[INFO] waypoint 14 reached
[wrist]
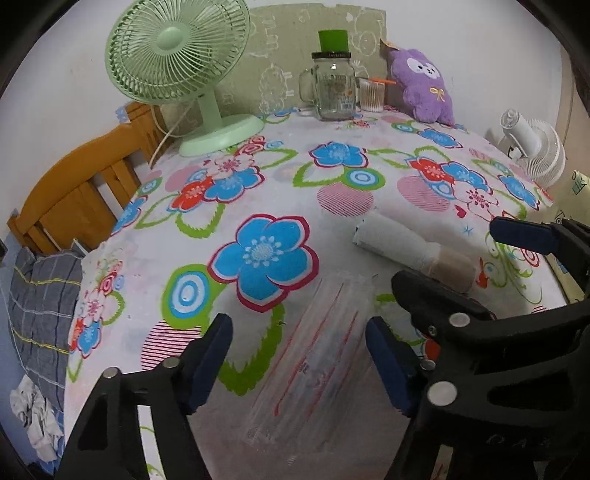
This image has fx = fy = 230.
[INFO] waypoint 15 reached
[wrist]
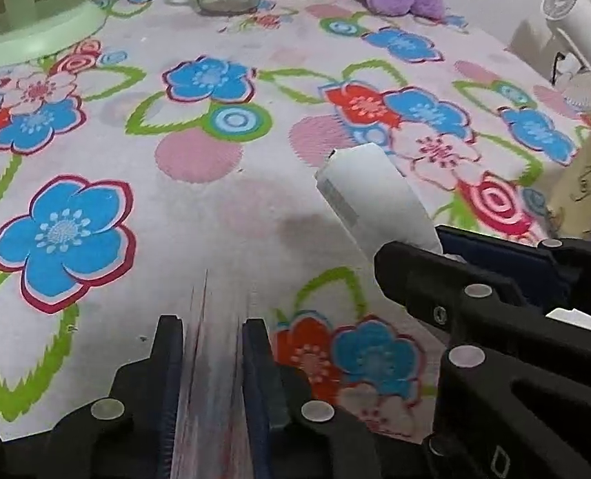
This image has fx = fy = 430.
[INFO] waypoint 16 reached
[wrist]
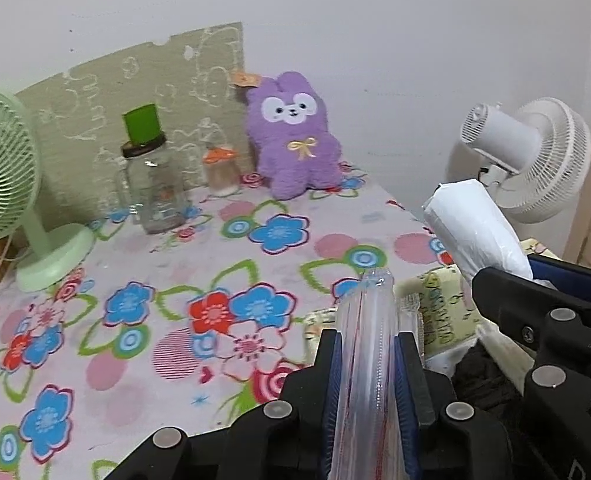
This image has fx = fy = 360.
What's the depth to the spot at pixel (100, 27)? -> About 46.6 centimeters from the camera.
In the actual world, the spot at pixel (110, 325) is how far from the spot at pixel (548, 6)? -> approx 113.8 centimeters
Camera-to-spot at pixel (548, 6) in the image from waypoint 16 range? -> About 62.0 centimeters from the camera.
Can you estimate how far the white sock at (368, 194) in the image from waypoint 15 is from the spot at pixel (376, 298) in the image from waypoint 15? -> Around 6.5 centimeters.
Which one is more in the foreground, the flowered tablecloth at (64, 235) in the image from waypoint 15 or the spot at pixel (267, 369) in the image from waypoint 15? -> The spot at pixel (267, 369) in the image from waypoint 15 is closer.
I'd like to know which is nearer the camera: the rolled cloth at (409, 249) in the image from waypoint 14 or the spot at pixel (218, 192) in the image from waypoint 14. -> The closer one is the rolled cloth at (409, 249) in the image from waypoint 14.
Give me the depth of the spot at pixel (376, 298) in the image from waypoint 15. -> 19.5 centimeters from the camera.
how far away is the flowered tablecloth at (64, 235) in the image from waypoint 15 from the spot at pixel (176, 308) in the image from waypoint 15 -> About 7.8 centimeters apart.
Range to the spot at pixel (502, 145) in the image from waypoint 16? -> The spot at pixel (502, 145) in the image from waypoint 16 sits about 59.6 centimeters away.
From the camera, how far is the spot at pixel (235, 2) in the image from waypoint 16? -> 51.3 centimeters or so.
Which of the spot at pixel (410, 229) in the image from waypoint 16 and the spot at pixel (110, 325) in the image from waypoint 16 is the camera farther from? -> I think the spot at pixel (410, 229) in the image from waypoint 16.
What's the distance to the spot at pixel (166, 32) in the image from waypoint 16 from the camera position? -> Estimated at 50.8 centimeters.
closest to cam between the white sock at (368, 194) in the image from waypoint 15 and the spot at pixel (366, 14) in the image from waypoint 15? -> The white sock at (368, 194) in the image from waypoint 15, it seems.
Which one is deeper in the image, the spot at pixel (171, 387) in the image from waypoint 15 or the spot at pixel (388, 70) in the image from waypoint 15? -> The spot at pixel (388, 70) in the image from waypoint 15 lies farther out.
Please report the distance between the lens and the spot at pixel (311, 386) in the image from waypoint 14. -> Estimated at 10.9 centimeters.
